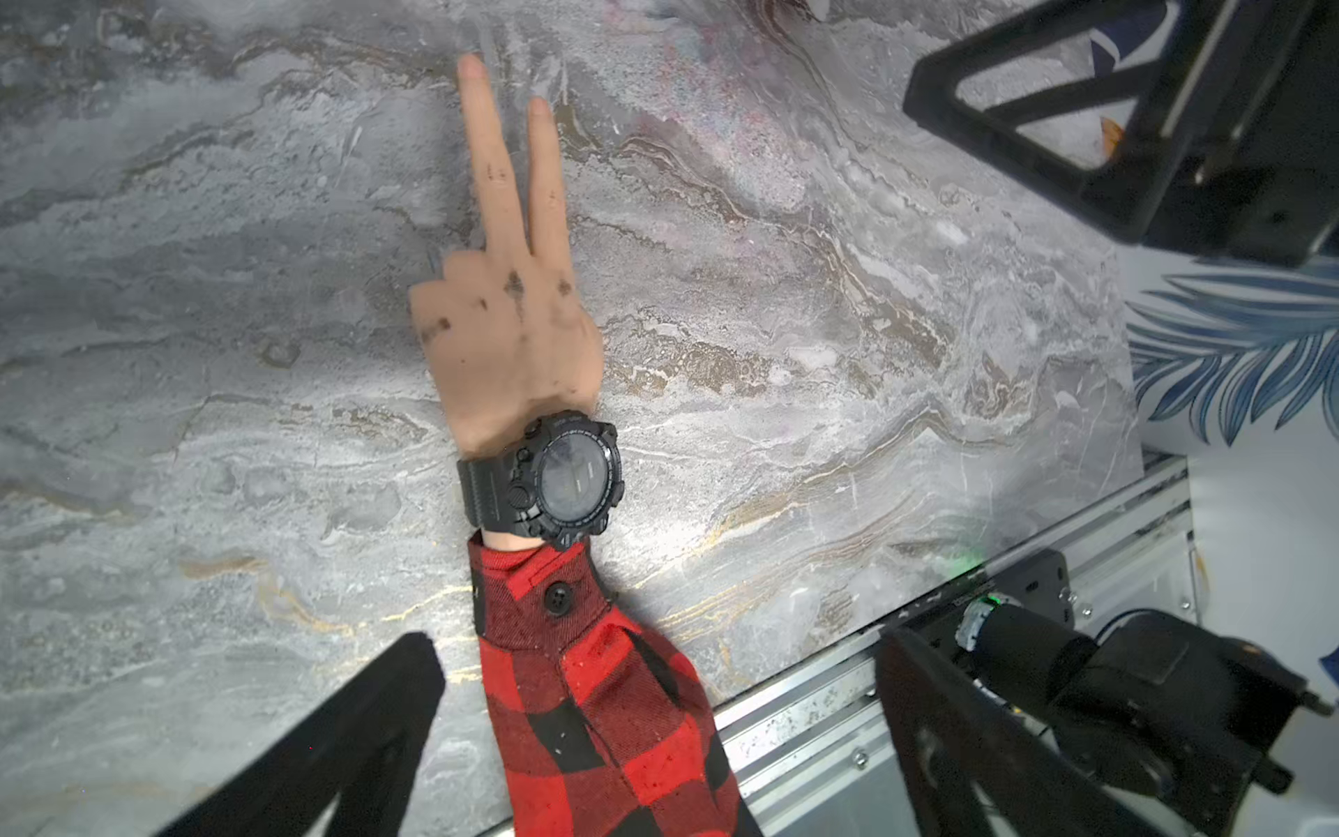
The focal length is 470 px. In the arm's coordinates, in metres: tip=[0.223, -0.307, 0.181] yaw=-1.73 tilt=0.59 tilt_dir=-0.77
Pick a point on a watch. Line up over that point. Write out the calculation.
Watch: pixel (546, 489)
Where the gripper would land: (566, 527)
Offset right in the picture ≈ -0.009 m
Offset up in the picture ≈ 0.016 m
Picture right, in the arm's axes = (cos(yaw), sin(yaw)) = (cos(-1.73), sin(-1.73)) = (-0.159, -0.987)
Picture up, in the arm's axes = (-sin(yaw), cos(yaw)) = (0.987, -0.159)
Move = offset right * picture right + offset up * picture up = -0.009 * (-0.159, -0.987) + 0.016 * (0.987, -0.159) = (0.017, 0.006) m
Goal = tip + move = (0.223, -0.307) + (0.017, 0.006) = (0.240, -0.301) m
Length of the move = sqrt(0.017^2 + 0.006^2) = 0.018 m
Lined up before moving (within 0.02 m)? 0.018 < 0.02, so yes
